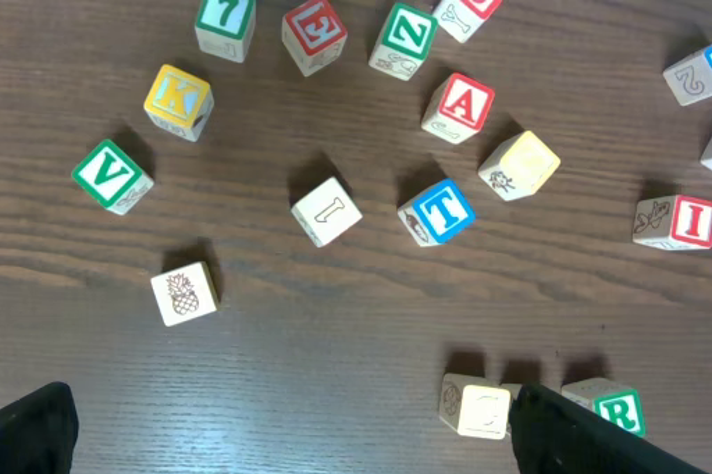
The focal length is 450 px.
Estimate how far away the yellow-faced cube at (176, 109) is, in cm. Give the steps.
True size ≈ 3.5 cm
Edge pixels: (166, 130), (193, 76)
Size in the image = √((193 - 166)² + (130 - 76)²) = 60 px
Distance = focal length · true size / size in the image = 450 · 3.5 / 60 = 26.2 cm
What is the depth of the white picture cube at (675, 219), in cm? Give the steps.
True size ≈ 3.5 cm
Edge pixels: (675, 195), (675, 249)
Size in the image = 249 - 195 = 54 px
Distance = focal length · true size / size in the image = 450 · 3.5 / 54 = 29.2 cm
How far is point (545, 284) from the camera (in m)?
0.308
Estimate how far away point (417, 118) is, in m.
0.306
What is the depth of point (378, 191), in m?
0.302
